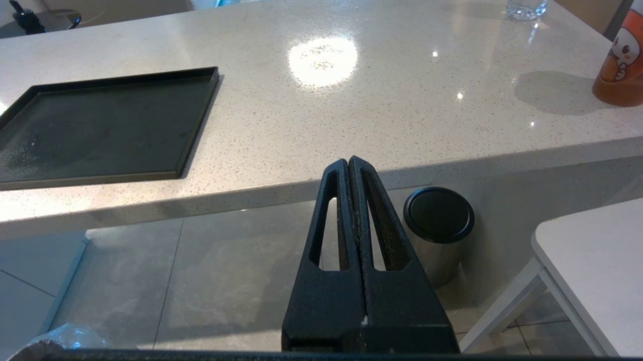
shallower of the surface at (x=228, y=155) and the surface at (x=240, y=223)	The surface at (x=228, y=155)
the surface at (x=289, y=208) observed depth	1.361 meters
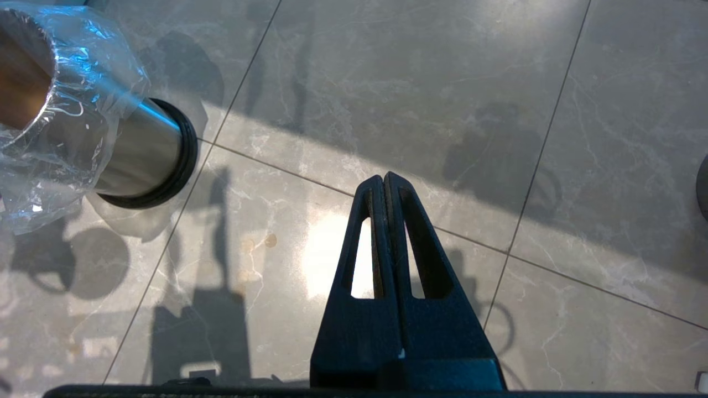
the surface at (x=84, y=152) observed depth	0.452 meters
